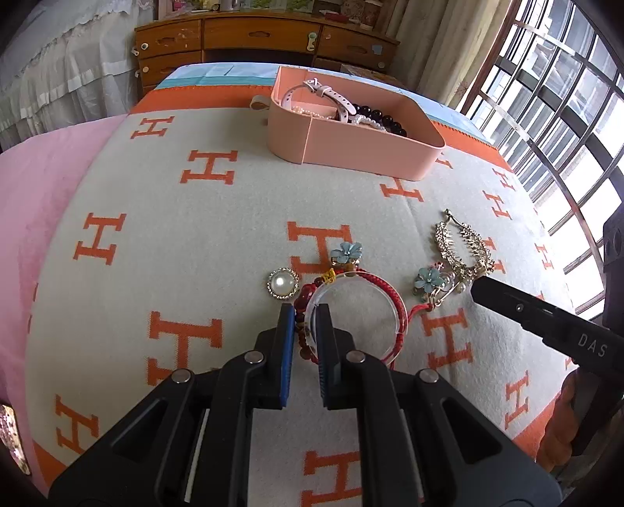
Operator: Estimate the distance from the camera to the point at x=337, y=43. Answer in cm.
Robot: 73.3
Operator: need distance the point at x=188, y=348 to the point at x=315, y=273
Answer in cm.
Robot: 9.0
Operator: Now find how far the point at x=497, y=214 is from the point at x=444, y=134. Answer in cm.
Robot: 16.4
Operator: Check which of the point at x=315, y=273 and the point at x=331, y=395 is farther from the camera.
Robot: point at x=315, y=273
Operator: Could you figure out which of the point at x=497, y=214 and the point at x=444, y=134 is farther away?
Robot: point at x=444, y=134
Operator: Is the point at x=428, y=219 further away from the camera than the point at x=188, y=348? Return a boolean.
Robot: True
